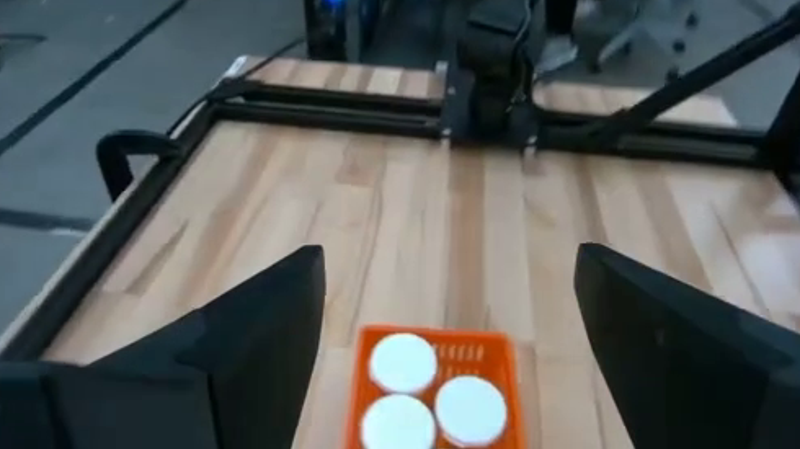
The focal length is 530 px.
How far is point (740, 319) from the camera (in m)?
0.071
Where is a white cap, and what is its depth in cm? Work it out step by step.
Location: (397, 425)
Edge pixels: (361, 430), (435, 430)
Size in the image = 435 - 361 = 74 px
Physical size: about 4.5 cm
Distance from the camera = focal length * physical size / size in the image = 530 * 4.5 / 74 = 32.2 cm
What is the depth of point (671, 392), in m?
0.074
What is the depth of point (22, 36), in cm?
280.8
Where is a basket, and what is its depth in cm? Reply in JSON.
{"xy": [474, 353], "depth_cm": 39.8}
